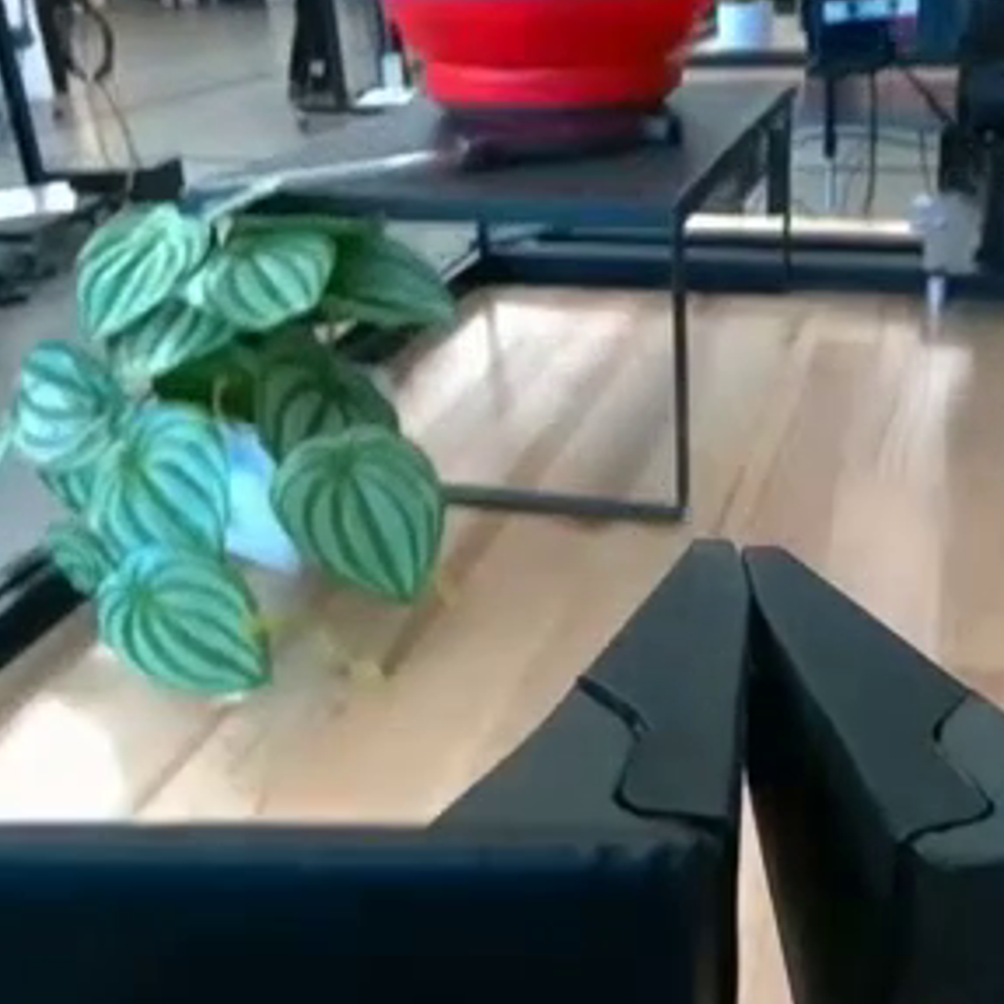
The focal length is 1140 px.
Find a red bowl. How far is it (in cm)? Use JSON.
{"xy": [533, 36], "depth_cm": 55.1}
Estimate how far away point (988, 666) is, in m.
0.38
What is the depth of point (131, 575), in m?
0.35
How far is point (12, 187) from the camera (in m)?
4.59
